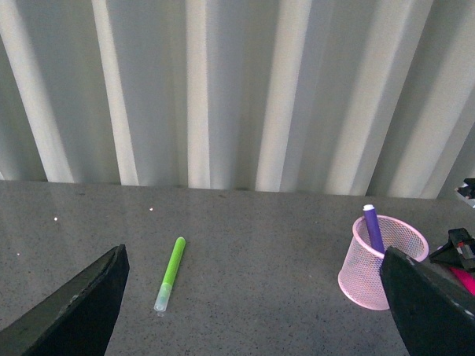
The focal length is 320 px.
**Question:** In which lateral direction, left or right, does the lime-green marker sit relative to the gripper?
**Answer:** For the lime-green marker, it's left.

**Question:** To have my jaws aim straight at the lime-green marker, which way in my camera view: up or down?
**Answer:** Down, in the camera frame.

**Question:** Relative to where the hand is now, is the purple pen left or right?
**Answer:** For the purple pen, it's right.

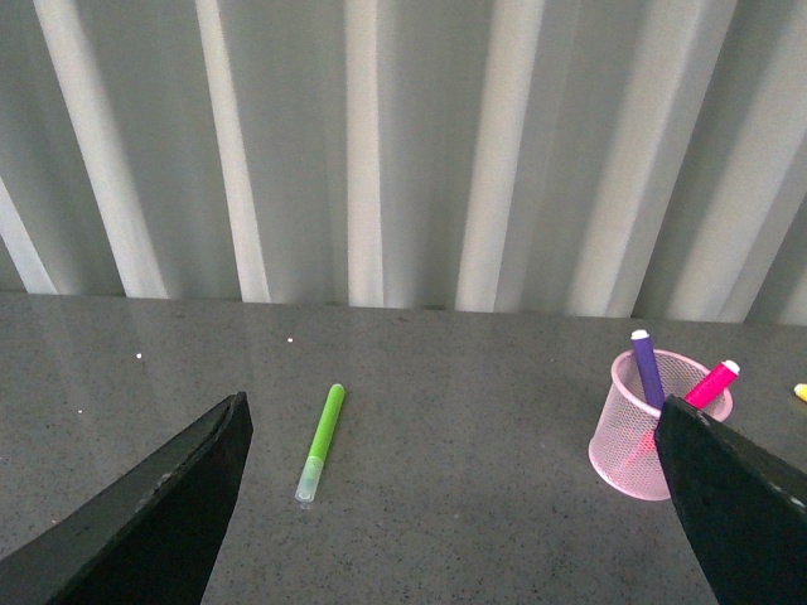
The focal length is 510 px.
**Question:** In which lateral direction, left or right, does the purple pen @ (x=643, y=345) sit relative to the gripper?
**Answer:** For the purple pen @ (x=643, y=345), it's right.

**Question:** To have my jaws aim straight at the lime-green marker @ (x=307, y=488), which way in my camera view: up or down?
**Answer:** Down, in the camera frame.

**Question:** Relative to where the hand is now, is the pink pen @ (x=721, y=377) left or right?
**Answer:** For the pink pen @ (x=721, y=377), it's right.

